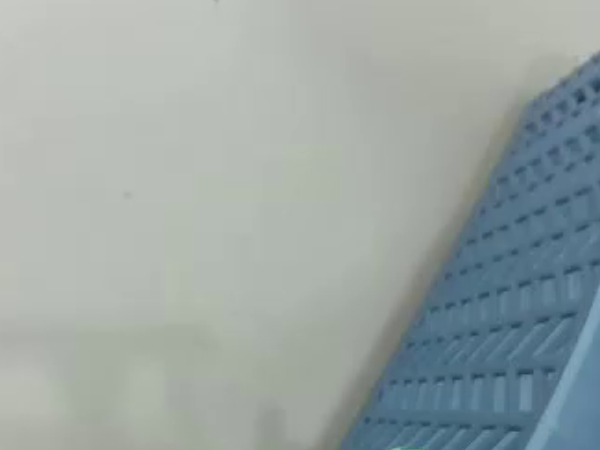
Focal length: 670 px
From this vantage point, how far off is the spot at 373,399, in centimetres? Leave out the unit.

25.9

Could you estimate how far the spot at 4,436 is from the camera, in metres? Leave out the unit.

0.218

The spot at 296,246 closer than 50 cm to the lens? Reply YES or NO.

YES.

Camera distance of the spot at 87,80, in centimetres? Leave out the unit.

25.8

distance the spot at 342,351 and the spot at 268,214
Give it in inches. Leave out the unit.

2.4

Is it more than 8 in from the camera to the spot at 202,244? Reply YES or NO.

YES.

